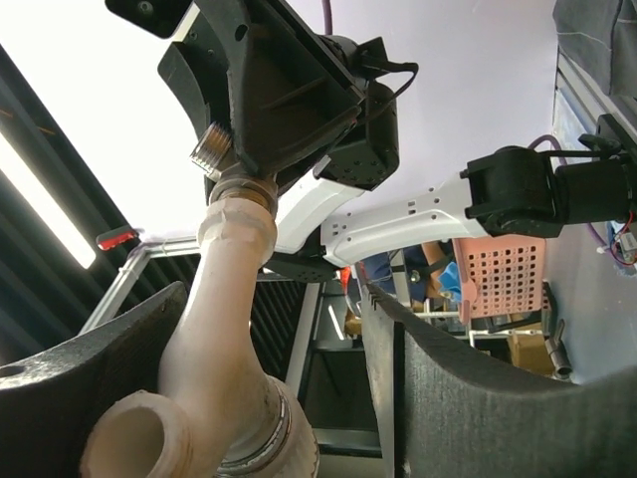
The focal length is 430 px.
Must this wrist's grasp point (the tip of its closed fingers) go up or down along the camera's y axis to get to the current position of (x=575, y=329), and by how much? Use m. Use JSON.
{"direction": "down", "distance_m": 0.128}

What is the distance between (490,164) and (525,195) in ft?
0.16

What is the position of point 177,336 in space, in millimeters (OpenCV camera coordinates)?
(-35, 24, 106)

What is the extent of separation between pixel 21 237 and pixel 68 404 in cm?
234.9

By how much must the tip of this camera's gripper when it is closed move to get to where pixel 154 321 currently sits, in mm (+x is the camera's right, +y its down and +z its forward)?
(-27, 2, -41)

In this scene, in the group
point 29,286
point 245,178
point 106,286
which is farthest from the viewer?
point 106,286

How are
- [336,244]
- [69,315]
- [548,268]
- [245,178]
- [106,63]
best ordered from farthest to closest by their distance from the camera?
[69,315], [548,268], [106,63], [336,244], [245,178]

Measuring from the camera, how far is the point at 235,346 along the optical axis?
0.342 ft

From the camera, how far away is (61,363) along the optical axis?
0.247 ft

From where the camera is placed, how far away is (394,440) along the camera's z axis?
10.1 centimetres

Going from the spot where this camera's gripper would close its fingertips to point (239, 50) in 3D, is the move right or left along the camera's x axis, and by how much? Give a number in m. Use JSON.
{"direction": "left", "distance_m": 0.021}

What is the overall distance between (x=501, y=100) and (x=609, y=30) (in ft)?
1.19

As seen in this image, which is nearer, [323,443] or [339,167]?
[339,167]

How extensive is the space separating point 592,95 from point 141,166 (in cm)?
80.9

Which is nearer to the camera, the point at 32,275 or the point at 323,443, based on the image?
the point at 32,275

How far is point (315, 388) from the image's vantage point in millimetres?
4798

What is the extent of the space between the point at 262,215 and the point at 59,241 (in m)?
2.40

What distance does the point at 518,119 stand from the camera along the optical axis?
0.73 m

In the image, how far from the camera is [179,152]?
2.851ft

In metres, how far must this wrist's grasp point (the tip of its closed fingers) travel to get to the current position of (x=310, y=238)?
0.40

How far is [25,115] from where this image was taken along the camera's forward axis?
203.7 cm

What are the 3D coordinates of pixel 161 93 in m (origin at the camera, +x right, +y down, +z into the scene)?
(-0.294, -0.273, 0.781)

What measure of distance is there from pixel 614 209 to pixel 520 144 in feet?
1.18

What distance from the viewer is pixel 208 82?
221 mm

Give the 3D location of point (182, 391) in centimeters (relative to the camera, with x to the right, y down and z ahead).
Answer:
(-2.9, 3.3, 9.0)

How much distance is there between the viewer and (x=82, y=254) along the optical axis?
226.1cm
